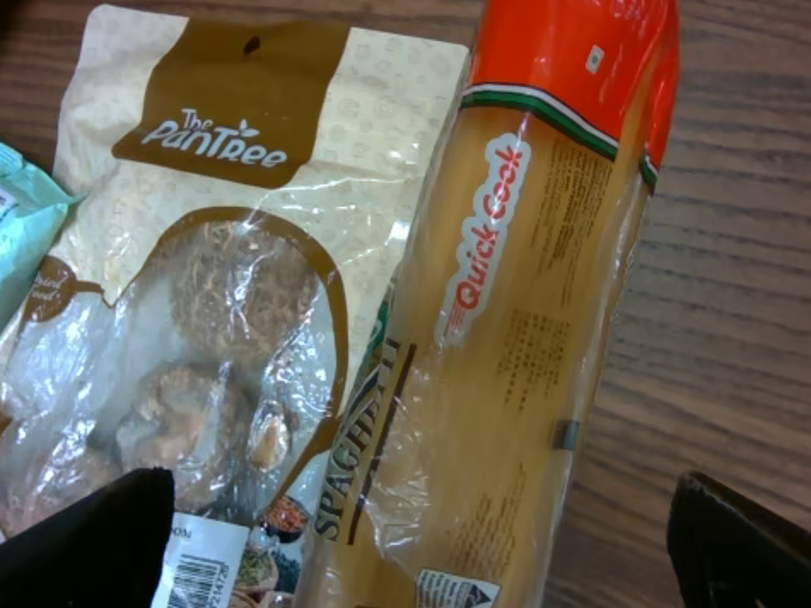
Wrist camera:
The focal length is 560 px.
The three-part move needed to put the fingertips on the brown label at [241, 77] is 6.1 cm left, 6.1 cm up and 13.1 cm forward.
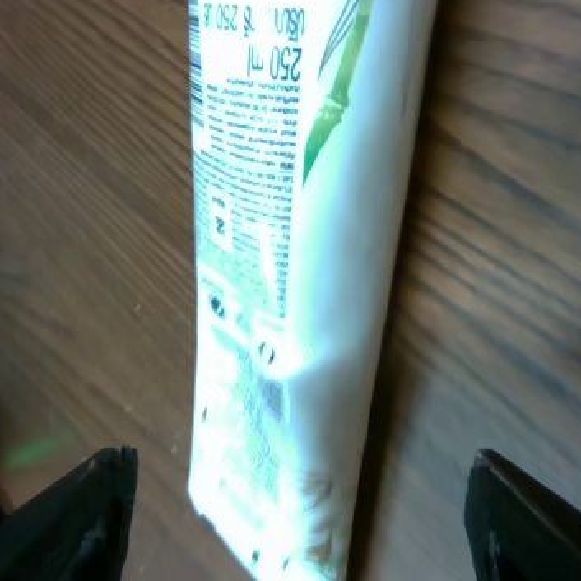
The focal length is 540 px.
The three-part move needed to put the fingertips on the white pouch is 0.6 cm right, 6.4 cm up and 3.6 cm forward.
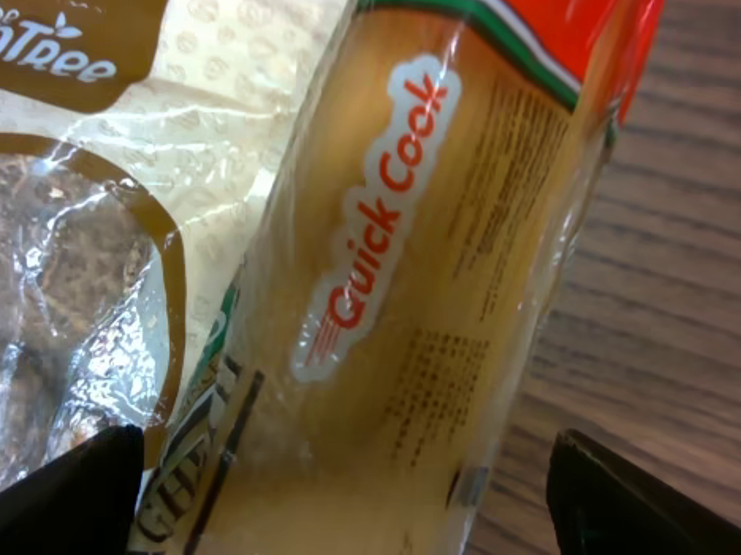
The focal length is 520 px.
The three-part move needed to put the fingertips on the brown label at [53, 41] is 6.9 cm left, 7.0 cm up and 5.9 cm forward.
